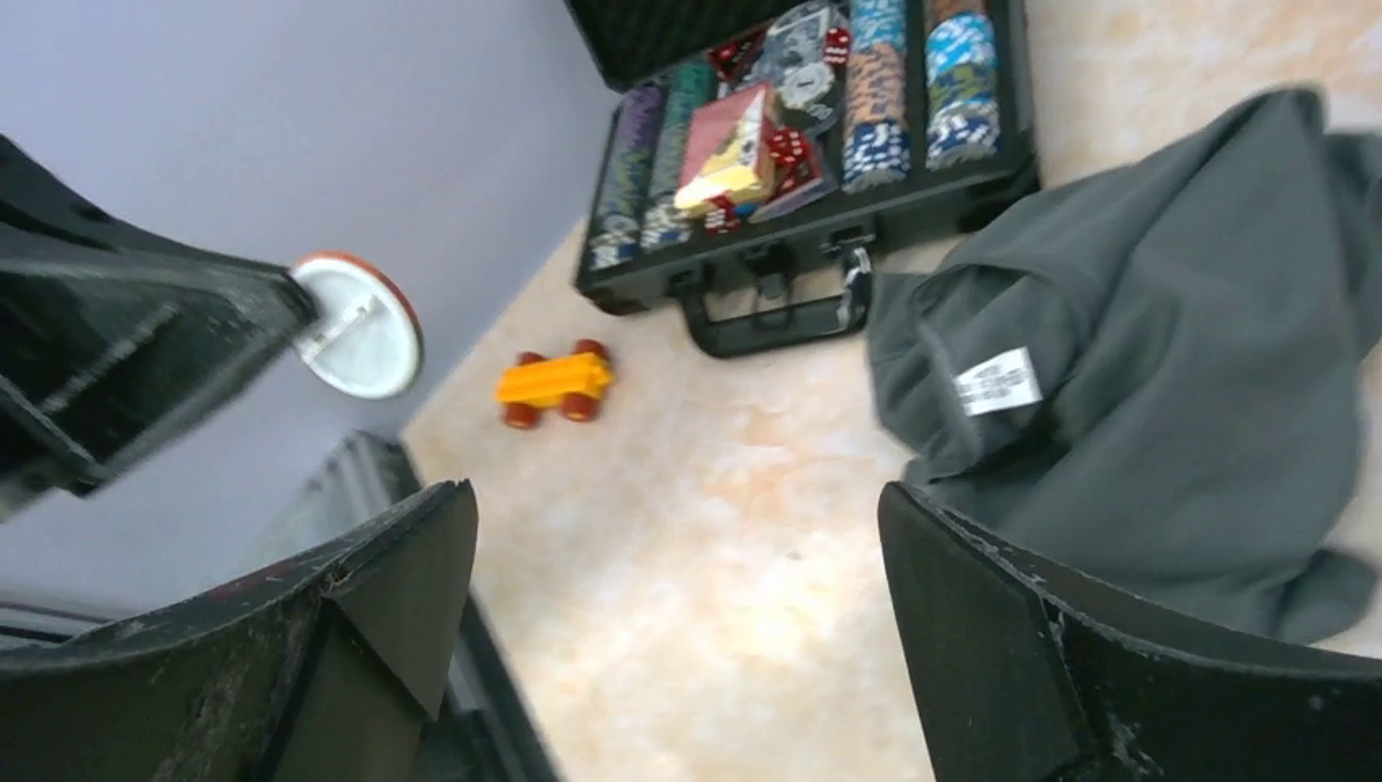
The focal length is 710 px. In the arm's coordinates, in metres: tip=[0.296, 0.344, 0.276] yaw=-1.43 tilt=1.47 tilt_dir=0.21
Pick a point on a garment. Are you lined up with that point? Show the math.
Garment: pixel (1177, 277)
Spot straight below the gripper: (976, 693)
Gap right in the picture: about 0.131 m
Gap up in the picture: about 0.133 m
Picture right, in the arm's axes = (cos(yaw), sin(yaw)) = (cos(-1.43), sin(-1.43)) = (0.140, -0.990)
Picture up, in the arm's axes = (-sin(yaw), cos(yaw)) = (0.990, 0.140)
Move = gap right * picture right + gap up * picture up = 0.131 * (0.140, -0.990) + 0.133 * (0.990, 0.140) = (0.150, -0.111) m
New position = tip + move = (0.296, 0.344) + (0.150, -0.111) = (0.446, 0.233) m
Length of the move = sqrt(0.150^2 + (-0.111)^2) = 0.187 m
Lined up (within 0.02 m)? 0.187 >= 0.02, so no
